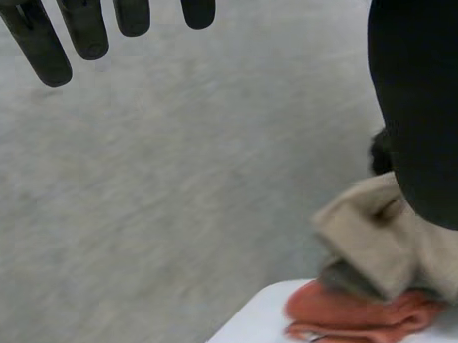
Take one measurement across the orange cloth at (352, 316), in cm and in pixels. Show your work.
Physical size: about 22.2 cm
Edge pixels: (284, 310), (430, 324)
Size in the image = sqrt((430 - 284)^2 + (324 - 310)^2) = 147 px
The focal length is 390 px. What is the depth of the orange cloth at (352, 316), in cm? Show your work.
Depth = focal length * physical size / size in the image = 390 * 22.2 / 147 = 58.9 cm
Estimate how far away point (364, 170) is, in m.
1.496
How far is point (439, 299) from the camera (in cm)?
54.8
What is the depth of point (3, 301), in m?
0.573
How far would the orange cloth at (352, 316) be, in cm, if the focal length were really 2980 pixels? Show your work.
Depth = focal length * physical size / size in the image = 2980 * 22.2 / 147 = 450.0 cm
